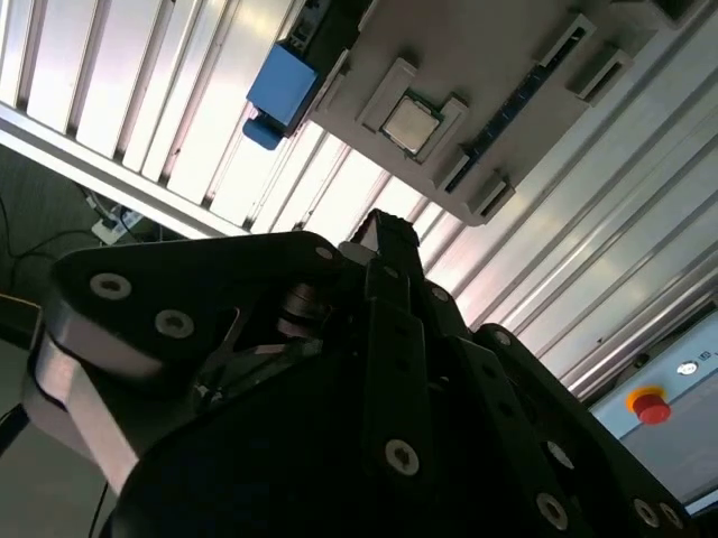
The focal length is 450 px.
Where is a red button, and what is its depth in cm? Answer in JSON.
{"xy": [652, 409], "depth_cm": 41.3}
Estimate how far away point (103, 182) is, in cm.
38.3
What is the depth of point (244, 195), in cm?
38.6
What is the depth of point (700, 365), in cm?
40.7
